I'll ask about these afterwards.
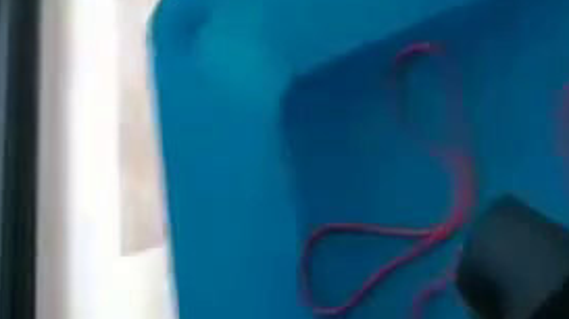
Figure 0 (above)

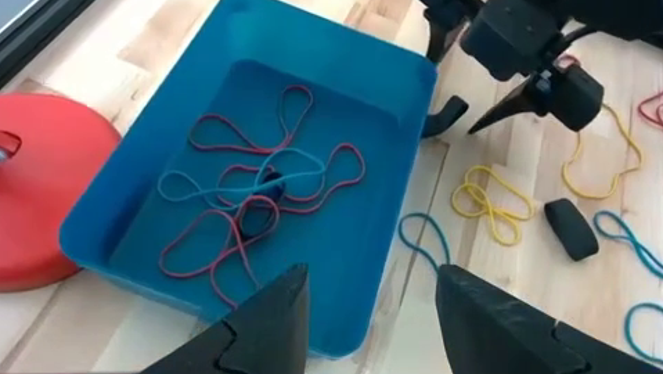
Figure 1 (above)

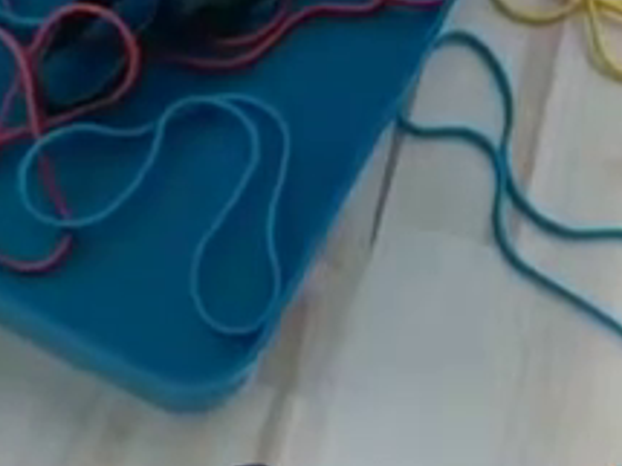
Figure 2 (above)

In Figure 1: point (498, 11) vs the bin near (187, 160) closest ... Point (498, 11).
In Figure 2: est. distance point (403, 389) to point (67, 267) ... 10.5 centimetres.
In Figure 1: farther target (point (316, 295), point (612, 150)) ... Point (612, 150).
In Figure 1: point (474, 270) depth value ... 36.6 centimetres.
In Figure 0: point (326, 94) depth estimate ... 31.2 centimetres.
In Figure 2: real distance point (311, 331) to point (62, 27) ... 12.1 centimetres.
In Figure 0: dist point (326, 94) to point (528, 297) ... 22.4 centimetres.
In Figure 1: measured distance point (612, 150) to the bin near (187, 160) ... 42.0 centimetres.
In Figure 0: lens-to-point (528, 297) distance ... 9.4 centimetres.
